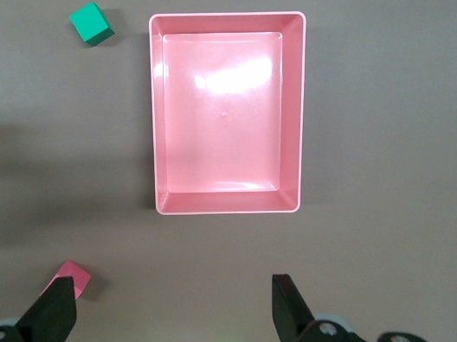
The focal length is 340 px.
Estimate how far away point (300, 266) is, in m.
0.685
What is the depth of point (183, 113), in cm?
63.1
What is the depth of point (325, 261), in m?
0.682
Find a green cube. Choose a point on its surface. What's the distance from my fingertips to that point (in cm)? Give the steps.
Where the fingertips would meet: at (173, 280), depth ~ 16.4 cm
Green cube: at (88, 19), depth ~ 55.7 cm
Forward = object depth - fingertip depth = 55.7 - 16.4 = 39.3 cm
Right of the fingertips ~ -16.8 cm
Down from the fingertips ~ -29.3 cm
Distance = sqrt(forward**2 + right**2 + down**2) = sqrt(39.3**2 + (-16.8)**2 + (-29.3)**2) = 51.8 cm
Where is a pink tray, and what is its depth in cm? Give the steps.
Location: (227, 70)
Edges: (227, 14), (230, 212)
Size in the image = sqrt((230 - 227)**2 + (212 - 14)**2) = 198 px
True size ~ 32.4 cm
Distance = focal length * true size / size in the image = 340 * 32.4 / 198 = 55.6 cm
